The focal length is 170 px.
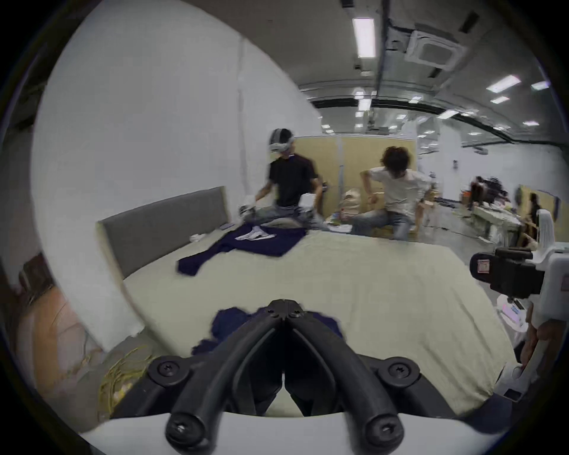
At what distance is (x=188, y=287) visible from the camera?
0.693m

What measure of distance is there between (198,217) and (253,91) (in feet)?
6.119

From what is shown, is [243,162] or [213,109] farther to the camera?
[243,162]

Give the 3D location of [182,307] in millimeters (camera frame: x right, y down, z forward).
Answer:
(-421, 328, 567)

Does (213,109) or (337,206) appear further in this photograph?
(337,206)

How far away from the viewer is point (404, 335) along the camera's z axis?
0.388 meters

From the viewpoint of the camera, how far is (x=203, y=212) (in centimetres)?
134.2

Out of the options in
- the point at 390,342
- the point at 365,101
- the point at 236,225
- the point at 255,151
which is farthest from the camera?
the point at 365,101

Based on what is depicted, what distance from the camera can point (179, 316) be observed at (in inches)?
20.27

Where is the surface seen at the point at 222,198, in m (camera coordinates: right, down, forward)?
(-0.602, -0.285, 1.547)

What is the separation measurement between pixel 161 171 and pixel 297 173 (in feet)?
3.694

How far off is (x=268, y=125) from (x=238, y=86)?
789 mm

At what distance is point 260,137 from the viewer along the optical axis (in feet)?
6.853

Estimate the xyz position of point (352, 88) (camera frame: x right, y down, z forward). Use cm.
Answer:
(265.5, -548.7, 476.2)

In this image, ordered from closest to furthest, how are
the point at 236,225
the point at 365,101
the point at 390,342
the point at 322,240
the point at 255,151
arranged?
the point at 390,342
the point at 322,240
the point at 236,225
the point at 255,151
the point at 365,101

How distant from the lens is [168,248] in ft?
3.401

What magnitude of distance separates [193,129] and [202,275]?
47.51 inches

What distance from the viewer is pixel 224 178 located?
159.1 centimetres

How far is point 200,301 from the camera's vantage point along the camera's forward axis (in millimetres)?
609

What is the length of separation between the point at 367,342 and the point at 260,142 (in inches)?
92.57

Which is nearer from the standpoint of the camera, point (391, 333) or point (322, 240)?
point (391, 333)

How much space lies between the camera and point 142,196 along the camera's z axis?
34.03 inches

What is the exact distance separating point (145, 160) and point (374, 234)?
6.545 feet
